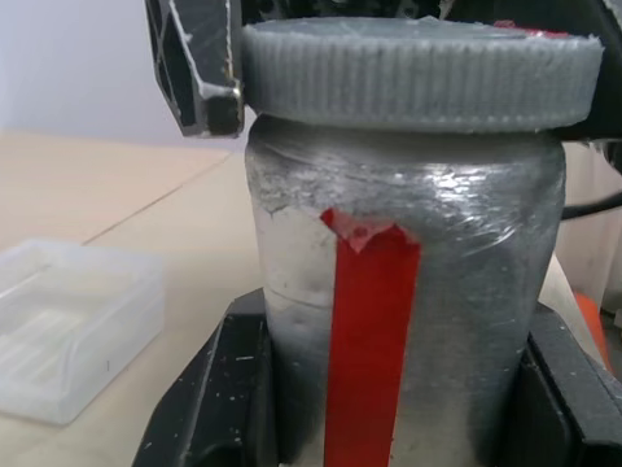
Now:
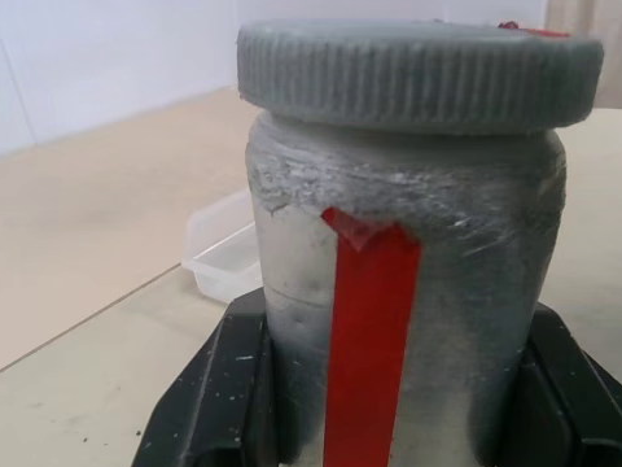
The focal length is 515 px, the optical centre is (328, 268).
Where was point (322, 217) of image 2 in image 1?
moved
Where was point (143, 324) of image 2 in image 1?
out of view
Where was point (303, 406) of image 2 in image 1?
on the gripper
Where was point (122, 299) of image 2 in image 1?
out of view
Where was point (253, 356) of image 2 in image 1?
on the gripper
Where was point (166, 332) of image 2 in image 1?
out of view
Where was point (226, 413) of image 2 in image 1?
on the gripper
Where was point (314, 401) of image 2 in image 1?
on the gripper
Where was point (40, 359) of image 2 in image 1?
out of view
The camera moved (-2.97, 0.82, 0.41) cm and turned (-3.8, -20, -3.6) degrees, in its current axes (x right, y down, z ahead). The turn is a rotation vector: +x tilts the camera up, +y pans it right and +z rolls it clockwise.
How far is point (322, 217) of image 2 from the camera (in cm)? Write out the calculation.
Match in image 1: it moved, so can't triangulate
Depth ≈ 6.0 cm
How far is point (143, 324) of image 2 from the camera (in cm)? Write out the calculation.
Match in image 1: out of view, so can't triangulate
Depth ≈ 28.0 cm
